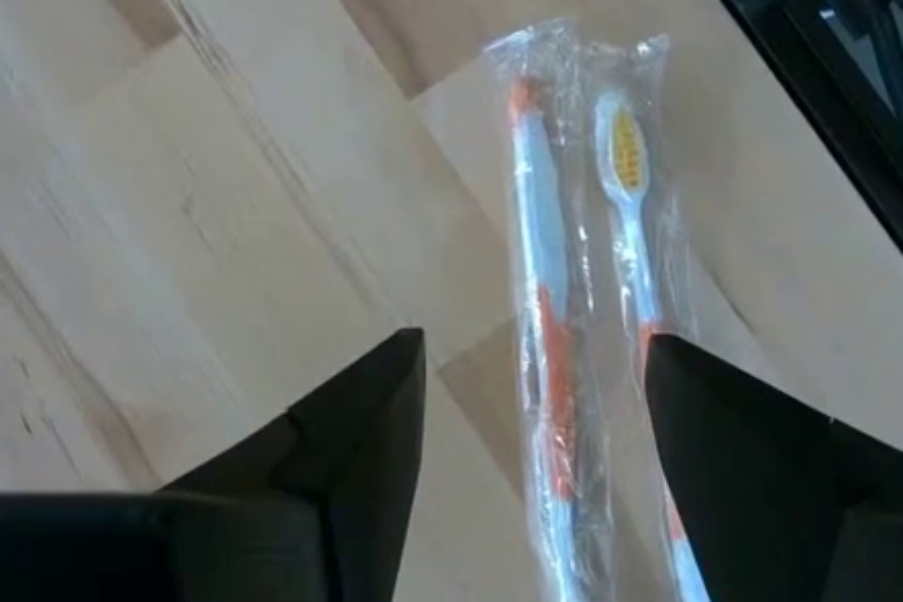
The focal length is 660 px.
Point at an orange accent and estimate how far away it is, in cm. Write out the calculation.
Pixel: (559, 405)
Edges: (555, 312), (563, 496)
Span in the image = √((563 − 555)² + (496 − 312)²) = 184 px
Real span ≈ 5.3 cm
Distance from the camera = focal length × real span / span in the image = 660 × 5.3 / 184 = 19.0 cm
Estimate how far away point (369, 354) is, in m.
0.096
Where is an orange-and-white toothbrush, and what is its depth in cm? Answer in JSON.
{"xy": [618, 133], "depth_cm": 18.3}
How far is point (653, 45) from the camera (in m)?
0.194
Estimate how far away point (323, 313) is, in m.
0.195
